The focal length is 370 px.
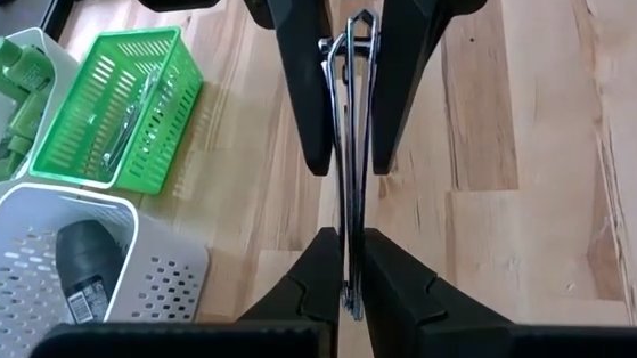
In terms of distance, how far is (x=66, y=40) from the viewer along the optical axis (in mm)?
501

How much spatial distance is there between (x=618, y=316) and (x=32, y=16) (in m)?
3.354

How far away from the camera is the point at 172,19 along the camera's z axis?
1.402ft

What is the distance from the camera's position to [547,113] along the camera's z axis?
240mm

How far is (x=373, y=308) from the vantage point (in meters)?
0.083

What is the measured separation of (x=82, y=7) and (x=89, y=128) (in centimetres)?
27.3

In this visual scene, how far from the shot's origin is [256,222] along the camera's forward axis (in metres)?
0.287

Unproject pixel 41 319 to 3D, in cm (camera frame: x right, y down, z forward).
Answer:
(-22.6, 11.5, 29.4)

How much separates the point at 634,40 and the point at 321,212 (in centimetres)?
23.3

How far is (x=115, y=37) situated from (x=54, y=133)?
4.29 inches

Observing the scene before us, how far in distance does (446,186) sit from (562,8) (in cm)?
15.6

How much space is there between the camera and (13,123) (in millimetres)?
381

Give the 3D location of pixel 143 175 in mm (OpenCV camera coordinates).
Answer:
(-146, -3, 305)

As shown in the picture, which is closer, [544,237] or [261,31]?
[544,237]

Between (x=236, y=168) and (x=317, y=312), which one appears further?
(x=236, y=168)

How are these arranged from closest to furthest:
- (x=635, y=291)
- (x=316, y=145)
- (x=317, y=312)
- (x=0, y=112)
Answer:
(x=317, y=312) → (x=316, y=145) → (x=635, y=291) → (x=0, y=112)

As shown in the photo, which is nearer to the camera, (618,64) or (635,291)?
(635,291)

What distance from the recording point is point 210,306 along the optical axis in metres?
0.273

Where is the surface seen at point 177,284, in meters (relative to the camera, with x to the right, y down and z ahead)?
(-0.096, 0.072, 0.248)

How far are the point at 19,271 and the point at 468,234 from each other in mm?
332

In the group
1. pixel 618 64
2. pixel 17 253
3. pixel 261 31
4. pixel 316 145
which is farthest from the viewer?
pixel 261 31

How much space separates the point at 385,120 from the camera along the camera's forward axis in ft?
0.290

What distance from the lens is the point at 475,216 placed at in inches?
9.13
